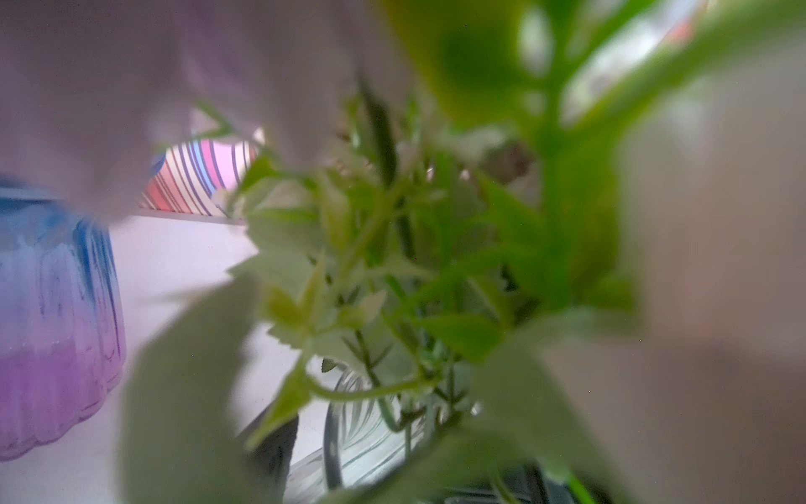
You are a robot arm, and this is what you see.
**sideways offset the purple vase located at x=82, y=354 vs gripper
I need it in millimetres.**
212 mm left

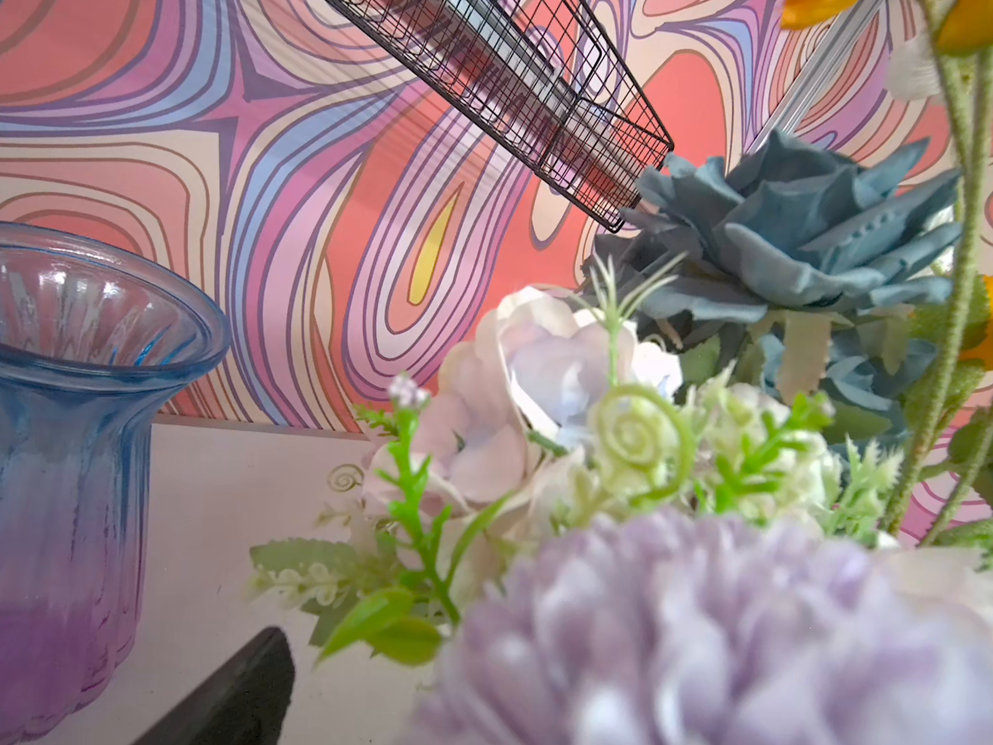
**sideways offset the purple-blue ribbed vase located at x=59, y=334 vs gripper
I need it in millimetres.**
200 mm left

